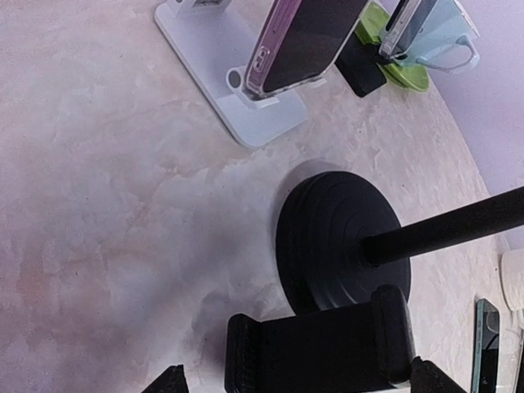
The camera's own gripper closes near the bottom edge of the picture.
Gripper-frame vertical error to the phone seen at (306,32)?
10.6 cm up
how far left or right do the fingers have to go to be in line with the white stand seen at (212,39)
5.1 cm to the left
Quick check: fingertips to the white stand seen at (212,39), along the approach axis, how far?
14.1 cm
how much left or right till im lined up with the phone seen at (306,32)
0.4 cm to the right
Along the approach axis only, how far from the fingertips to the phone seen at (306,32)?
9.1 cm
